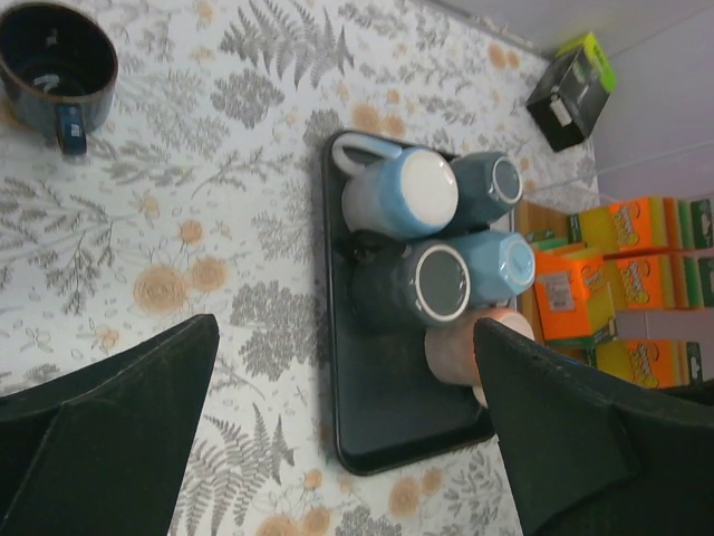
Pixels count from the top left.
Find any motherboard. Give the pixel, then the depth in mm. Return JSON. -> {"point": null, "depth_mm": null}
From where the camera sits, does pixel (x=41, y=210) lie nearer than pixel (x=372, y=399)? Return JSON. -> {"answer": true}
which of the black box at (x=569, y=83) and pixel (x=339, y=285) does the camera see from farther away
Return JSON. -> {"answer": "black box at (x=569, y=83)"}
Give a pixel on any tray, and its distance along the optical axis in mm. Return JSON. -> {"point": [335, 369], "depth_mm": 406}
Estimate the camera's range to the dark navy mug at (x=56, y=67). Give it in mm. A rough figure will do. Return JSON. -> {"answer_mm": 314}
